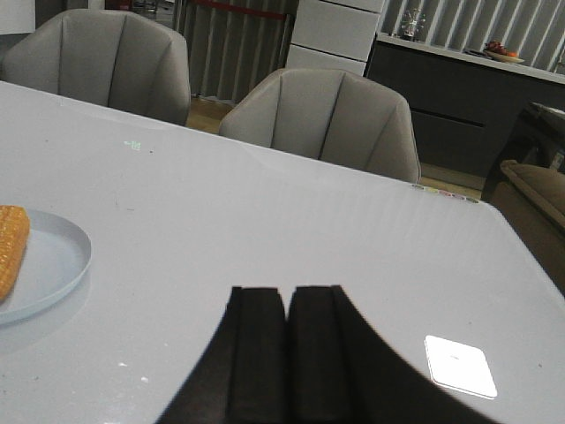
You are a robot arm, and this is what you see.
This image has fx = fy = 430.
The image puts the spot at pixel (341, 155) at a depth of 106 cm.
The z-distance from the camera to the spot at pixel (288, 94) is 105 cm.
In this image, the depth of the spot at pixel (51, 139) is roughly 73 cm.
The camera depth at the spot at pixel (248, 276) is 50 cm.
